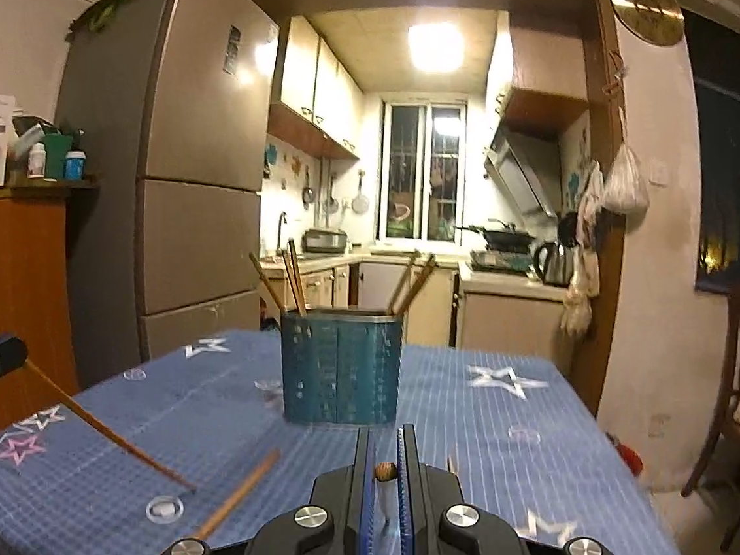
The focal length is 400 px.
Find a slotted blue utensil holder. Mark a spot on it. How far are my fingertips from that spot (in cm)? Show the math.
Where the fingertips would meet: at (385, 443), depth: about 12.9 cm
Slotted blue utensil holder: at (342, 356), depth: about 47.8 cm
Forward = object depth - fingertip depth = 47.8 - 12.9 = 34.9 cm
Right of the fingertips: about -4.8 cm
Down from the fingertips: about -0.7 cm
Total distance = sqrt(forward^2 + right^2 + down^2) = sqrt(34.9^2 + (-4.8)^2 + (-0.7)^2) = 35.2 cm
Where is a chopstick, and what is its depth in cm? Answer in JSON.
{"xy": [270, 459], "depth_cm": 40.9}
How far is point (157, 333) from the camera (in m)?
0.95
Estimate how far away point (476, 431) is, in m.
0.50
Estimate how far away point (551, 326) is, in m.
1.64
